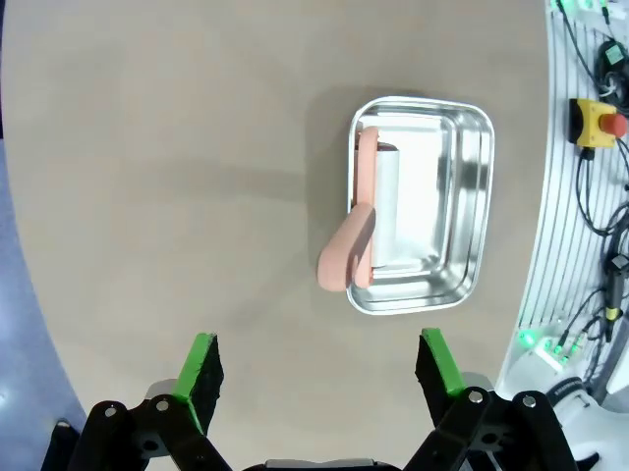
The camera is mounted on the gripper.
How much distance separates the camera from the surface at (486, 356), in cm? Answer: 42.4 cm
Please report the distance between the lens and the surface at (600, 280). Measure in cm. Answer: 60.1 cm
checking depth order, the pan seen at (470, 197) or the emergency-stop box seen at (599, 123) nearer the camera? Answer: The pan
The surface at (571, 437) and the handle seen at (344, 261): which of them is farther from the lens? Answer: The surface at (571, 437)
